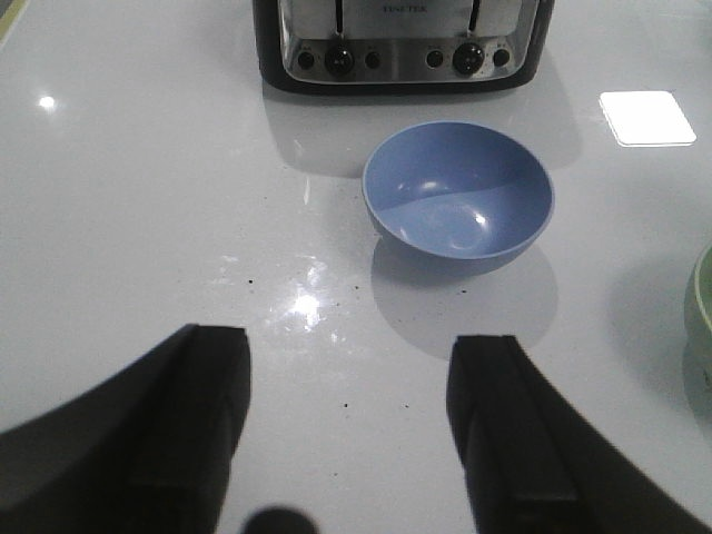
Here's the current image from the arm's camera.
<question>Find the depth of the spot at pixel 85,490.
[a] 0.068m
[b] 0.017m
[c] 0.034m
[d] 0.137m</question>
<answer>a</answer>
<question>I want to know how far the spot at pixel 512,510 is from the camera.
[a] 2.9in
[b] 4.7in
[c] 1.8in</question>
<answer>a</answer>
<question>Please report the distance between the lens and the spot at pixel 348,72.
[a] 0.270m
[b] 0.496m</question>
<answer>b</answer>
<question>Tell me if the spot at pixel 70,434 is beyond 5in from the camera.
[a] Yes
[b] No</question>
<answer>b</answer>
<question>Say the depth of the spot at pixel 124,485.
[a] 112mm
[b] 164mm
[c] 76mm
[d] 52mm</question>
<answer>c</answer>
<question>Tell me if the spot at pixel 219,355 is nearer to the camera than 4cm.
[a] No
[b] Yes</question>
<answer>a</answer>
